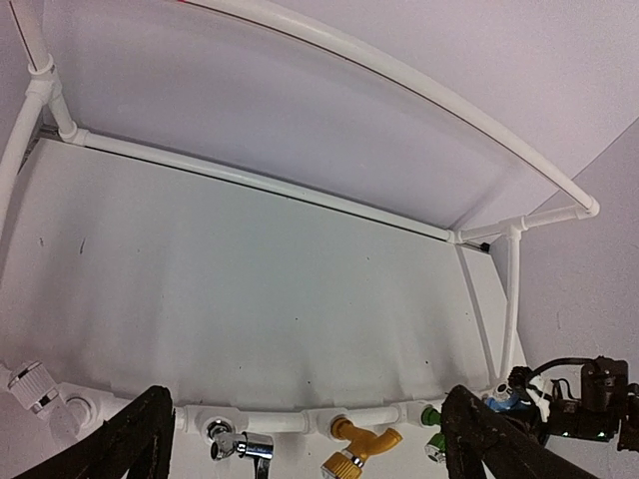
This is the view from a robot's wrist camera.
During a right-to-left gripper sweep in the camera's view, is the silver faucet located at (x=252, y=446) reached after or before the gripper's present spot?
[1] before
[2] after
2
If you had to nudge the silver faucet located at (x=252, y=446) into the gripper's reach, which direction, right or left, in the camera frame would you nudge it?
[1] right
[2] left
1
